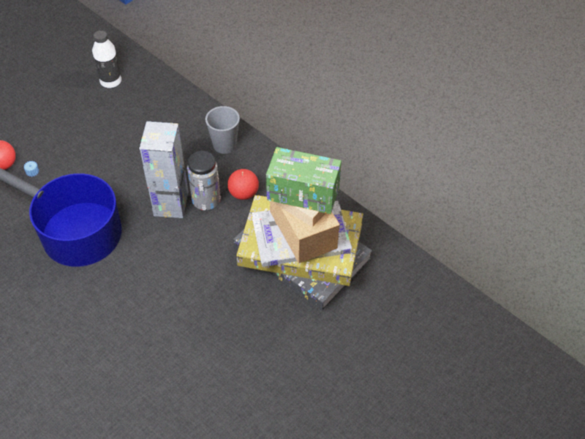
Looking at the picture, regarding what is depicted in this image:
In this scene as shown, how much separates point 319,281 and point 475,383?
0.352 metres

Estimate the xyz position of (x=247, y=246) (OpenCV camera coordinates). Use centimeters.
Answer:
(-8.9, 5.4, 163.3)

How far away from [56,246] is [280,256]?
44.1 cm

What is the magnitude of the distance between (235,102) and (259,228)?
1.320 meters

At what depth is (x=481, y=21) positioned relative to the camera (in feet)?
10.326

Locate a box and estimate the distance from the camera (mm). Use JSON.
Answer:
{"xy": [303, 180], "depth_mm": 1471}

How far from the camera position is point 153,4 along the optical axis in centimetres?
319.6

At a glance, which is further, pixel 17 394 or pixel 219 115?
pixel 219 115

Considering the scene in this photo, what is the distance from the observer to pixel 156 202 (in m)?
1.720

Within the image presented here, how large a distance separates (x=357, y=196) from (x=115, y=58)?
978mm

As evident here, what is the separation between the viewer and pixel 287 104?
2.875 meters

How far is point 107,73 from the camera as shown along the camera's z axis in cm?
195.7

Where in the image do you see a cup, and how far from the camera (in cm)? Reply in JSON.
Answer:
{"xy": [223, 128], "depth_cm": 187.6}

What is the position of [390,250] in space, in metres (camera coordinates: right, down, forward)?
(0.203, 0.064, 1.710)

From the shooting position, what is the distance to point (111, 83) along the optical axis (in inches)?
78.08

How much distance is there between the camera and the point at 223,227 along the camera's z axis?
1.742m

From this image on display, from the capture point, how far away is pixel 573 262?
2.485 meters

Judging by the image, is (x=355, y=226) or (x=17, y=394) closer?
(x=17, y=394)
